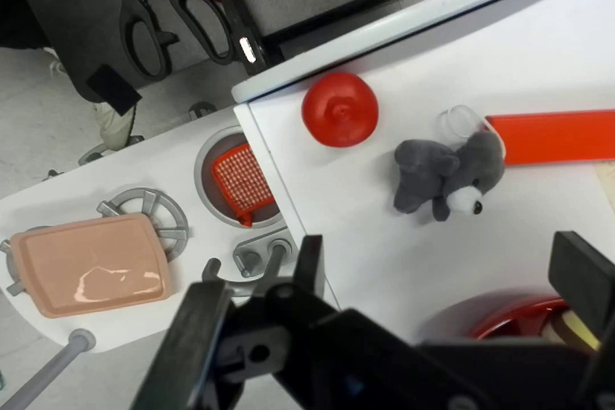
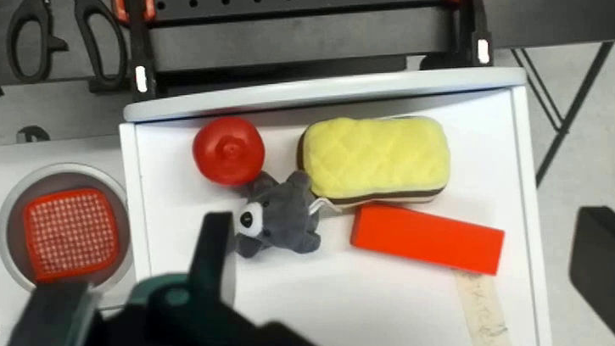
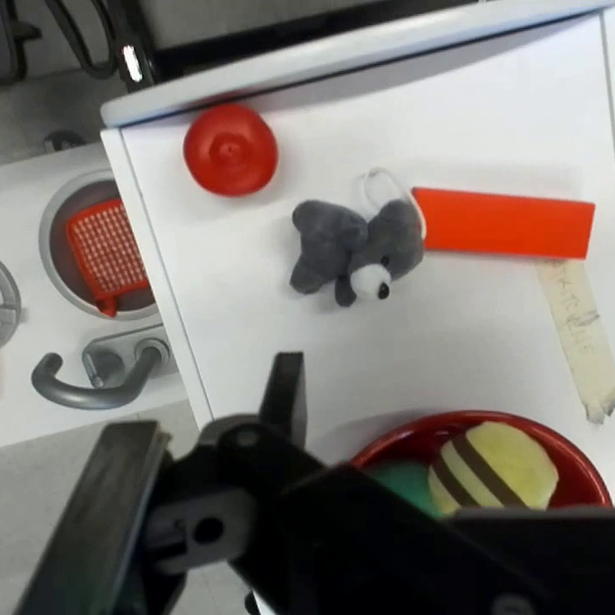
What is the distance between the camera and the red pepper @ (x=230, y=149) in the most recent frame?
10.4 in

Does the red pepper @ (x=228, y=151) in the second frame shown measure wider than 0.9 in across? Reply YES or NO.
YES

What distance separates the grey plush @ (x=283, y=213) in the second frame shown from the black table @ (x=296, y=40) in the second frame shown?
8.8 in

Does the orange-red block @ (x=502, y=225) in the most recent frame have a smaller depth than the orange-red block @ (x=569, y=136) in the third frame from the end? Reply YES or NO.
NO

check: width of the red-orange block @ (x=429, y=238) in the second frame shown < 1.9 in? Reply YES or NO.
YES

